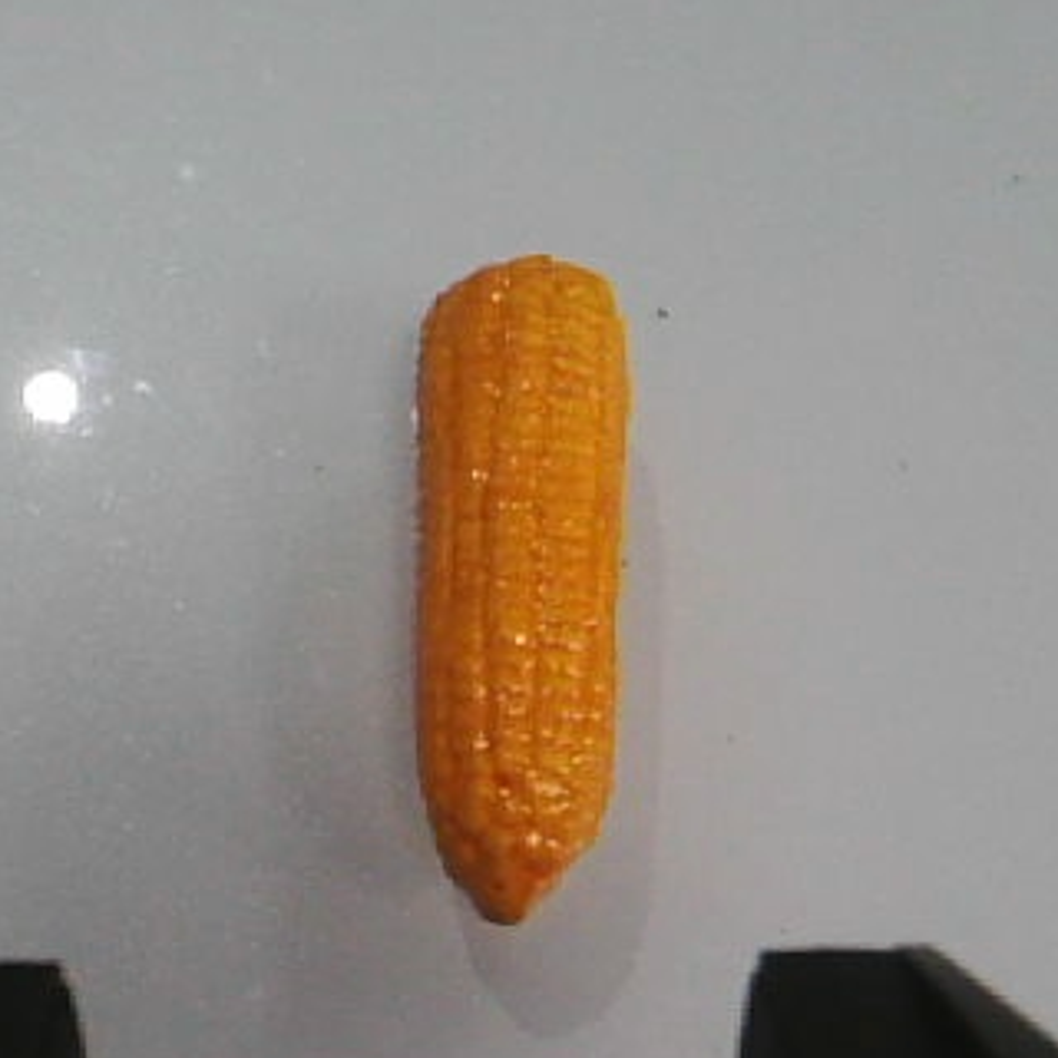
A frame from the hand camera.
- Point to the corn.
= (x=520, y=633)
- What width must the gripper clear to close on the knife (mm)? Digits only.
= Not in the image
